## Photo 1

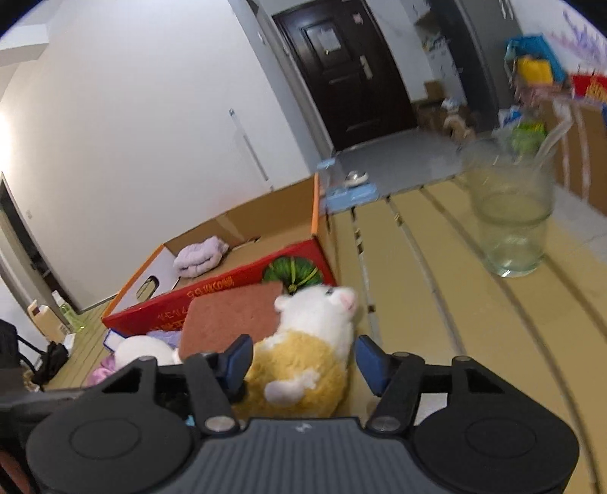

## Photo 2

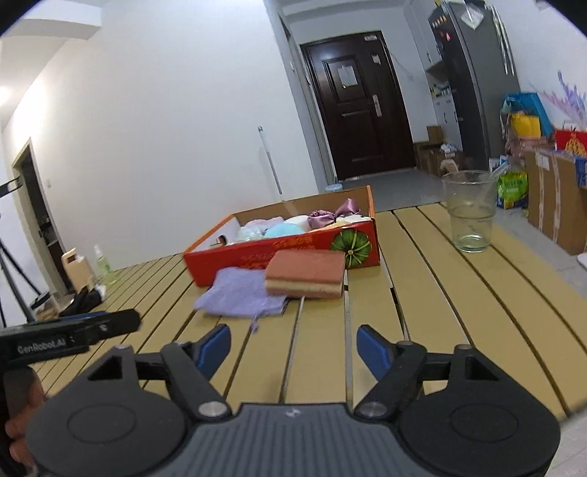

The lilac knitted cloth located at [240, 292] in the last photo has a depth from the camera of 36cm.
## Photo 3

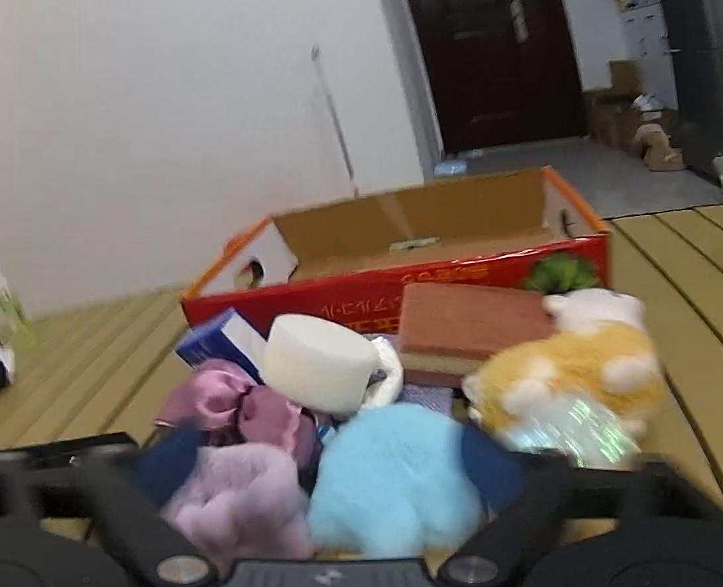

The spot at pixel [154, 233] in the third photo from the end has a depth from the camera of 178cm.
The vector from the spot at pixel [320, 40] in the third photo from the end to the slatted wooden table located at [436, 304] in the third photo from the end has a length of 376cm.
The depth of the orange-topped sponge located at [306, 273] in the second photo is 33cm.
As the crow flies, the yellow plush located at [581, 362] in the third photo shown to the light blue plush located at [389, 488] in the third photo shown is 11cm.
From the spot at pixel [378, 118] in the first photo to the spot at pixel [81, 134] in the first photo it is 325cm.
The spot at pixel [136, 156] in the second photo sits 170cm from the camera.
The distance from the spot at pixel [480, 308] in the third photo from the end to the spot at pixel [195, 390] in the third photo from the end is 20cm.
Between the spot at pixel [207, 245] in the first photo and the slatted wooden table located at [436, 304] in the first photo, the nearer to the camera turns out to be the slatted wooden table located at [436, 304] in the first photo.
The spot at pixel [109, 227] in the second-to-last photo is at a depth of 205cm.
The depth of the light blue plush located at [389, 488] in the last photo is 20cm.
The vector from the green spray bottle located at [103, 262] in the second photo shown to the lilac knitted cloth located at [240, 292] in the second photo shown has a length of 56cm.
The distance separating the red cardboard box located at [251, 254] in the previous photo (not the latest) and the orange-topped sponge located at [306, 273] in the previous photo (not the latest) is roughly 12cm.
